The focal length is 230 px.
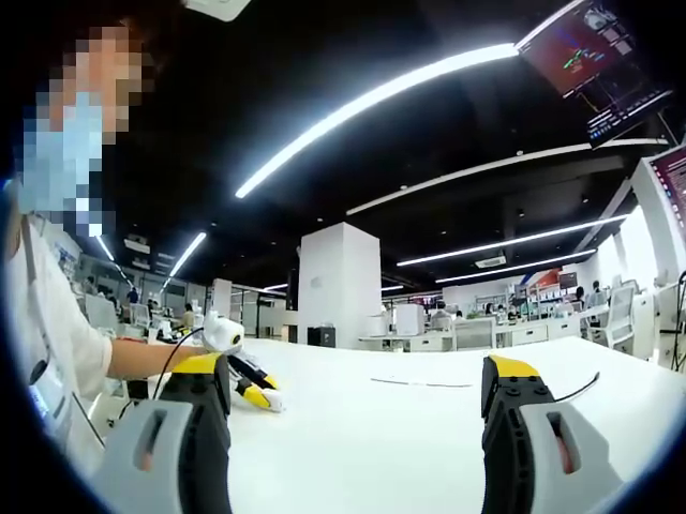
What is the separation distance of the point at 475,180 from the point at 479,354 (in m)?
2.813

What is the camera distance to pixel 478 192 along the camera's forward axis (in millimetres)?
3035

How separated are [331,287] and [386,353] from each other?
8.095 ft

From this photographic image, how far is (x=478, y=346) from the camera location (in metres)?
1.855

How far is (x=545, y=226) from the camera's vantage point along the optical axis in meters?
3.628

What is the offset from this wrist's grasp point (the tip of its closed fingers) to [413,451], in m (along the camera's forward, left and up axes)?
(0.068, -0.059, -0.175)

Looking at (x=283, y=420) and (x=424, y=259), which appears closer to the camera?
(x=283, y=420)

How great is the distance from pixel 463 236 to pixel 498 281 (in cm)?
216.0

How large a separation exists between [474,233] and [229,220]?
192.10 inches

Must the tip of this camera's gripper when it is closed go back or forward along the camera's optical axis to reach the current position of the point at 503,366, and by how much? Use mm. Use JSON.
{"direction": "back", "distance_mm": 51}

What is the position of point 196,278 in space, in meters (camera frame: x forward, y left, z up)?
(5.930, 5.065, -0.545)

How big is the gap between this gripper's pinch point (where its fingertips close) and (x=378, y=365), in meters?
0.795

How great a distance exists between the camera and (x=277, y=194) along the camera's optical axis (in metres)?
3.197

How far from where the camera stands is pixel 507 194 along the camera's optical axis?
2.956 metres

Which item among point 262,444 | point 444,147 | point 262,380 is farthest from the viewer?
point 444,147

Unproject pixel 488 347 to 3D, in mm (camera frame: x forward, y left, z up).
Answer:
(1789, -1273, -821)

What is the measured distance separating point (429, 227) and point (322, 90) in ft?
10.467

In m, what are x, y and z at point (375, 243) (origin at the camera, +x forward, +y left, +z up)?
(4.375, -0.395, 0.355)

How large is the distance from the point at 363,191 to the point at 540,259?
5.831 m

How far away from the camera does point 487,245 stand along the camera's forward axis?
462.8 centimetres

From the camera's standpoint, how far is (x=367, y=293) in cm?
383.1

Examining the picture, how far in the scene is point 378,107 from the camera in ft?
6.281

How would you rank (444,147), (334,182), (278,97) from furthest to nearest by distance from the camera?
(334,182) > (444,147) > (278,97)

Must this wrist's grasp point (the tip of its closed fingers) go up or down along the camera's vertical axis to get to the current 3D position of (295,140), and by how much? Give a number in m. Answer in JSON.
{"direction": "up", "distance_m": 1.239}

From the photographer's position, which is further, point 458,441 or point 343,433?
point 343,433

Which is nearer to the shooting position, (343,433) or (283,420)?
(343,433)

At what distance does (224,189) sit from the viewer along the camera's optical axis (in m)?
2.916
